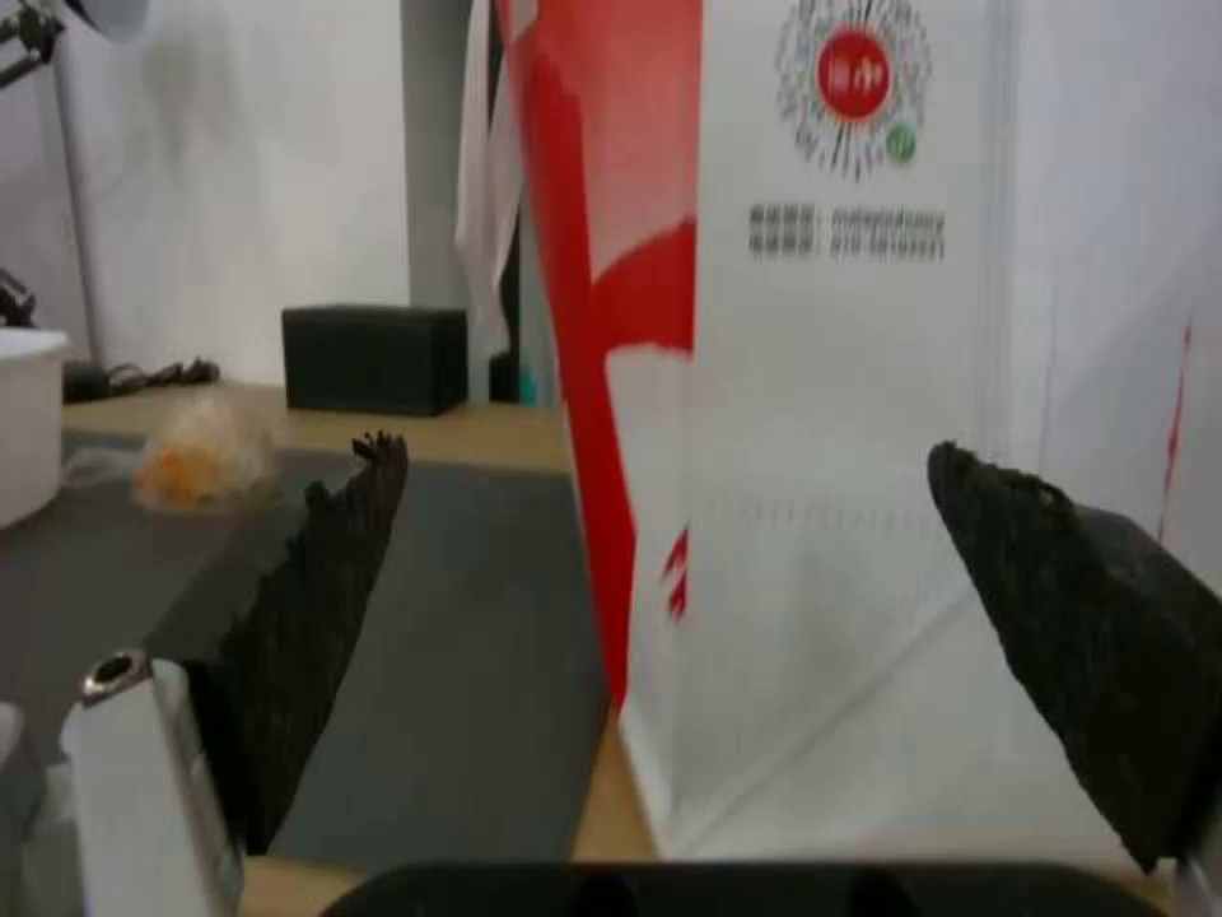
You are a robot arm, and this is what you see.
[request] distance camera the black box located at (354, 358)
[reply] The black box located at (354, 358) lies at roughly 30.2 in from the camera.
